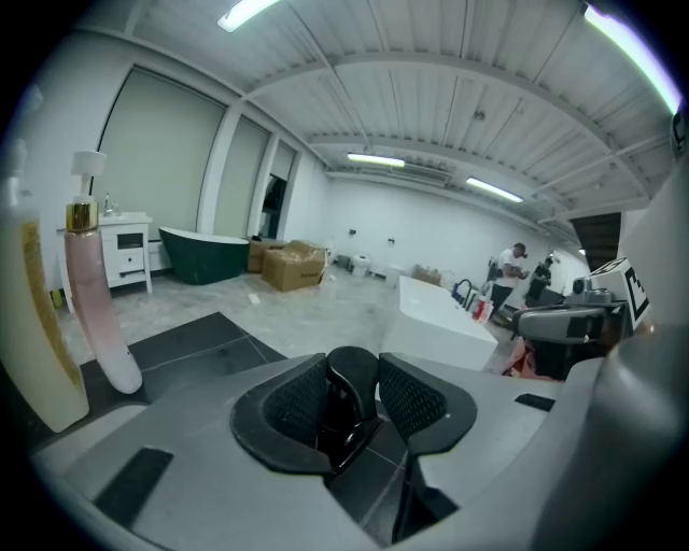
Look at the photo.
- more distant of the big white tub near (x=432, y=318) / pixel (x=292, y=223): pixel (x=292, y=223)
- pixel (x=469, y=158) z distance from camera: 6.7 feet
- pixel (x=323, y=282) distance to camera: 9.7 feet
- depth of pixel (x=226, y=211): 7.5 feet
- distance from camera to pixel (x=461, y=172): 9.0 feet
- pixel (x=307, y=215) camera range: 13.5 feet
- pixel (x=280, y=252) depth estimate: 7.7 feet
